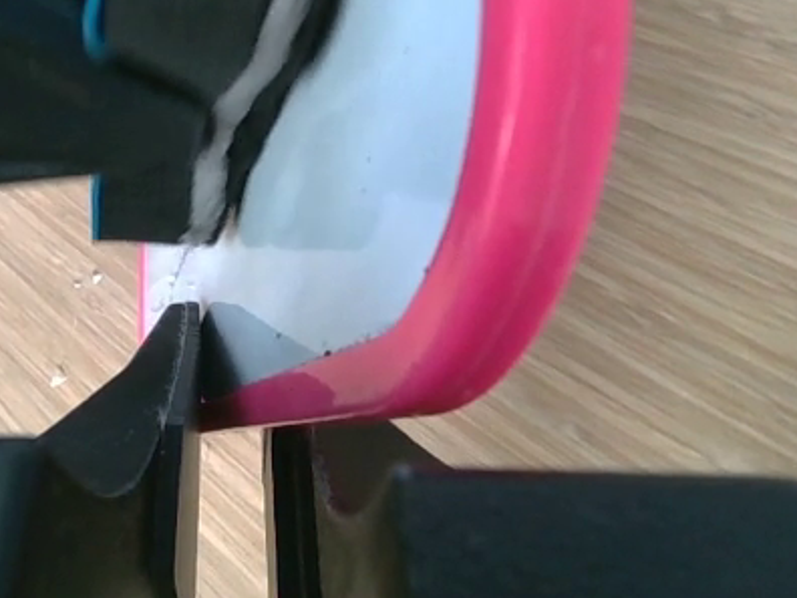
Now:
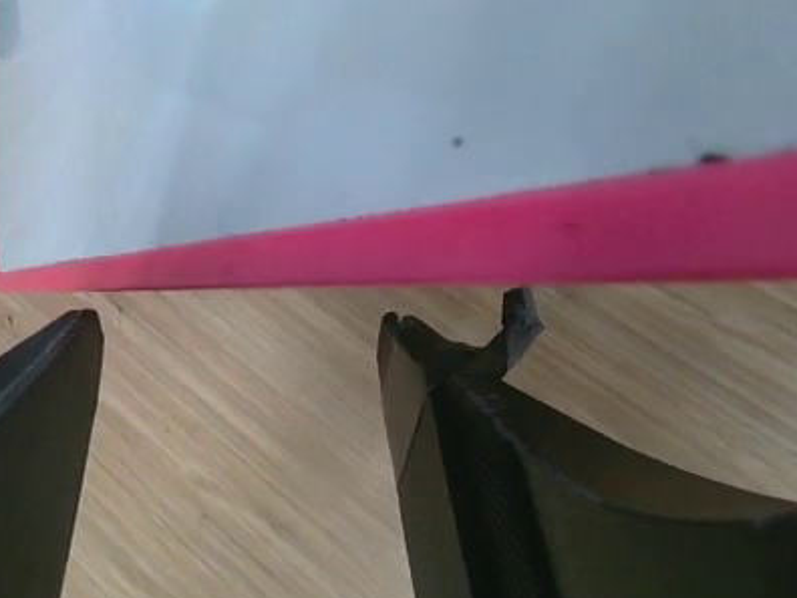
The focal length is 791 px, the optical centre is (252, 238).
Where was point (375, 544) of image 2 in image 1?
out of view
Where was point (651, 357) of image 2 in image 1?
hidden
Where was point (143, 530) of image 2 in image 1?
out of view
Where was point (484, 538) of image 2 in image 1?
on the gripper
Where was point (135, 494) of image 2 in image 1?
out of view
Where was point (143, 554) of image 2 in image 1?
out of view
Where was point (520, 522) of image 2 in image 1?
on the gripper
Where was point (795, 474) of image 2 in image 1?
out of view
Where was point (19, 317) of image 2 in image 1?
hidden
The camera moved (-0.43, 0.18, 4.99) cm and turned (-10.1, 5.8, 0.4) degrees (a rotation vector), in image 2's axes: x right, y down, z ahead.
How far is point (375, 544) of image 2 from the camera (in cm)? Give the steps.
Match in image 1: out of view, so can't triangulate
Estimated depth ≈ 21.9 cm
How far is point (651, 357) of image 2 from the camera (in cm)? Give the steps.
Match in image 1: hidden, so can't triangulate
Estimated depth ≈ 19.1 cm
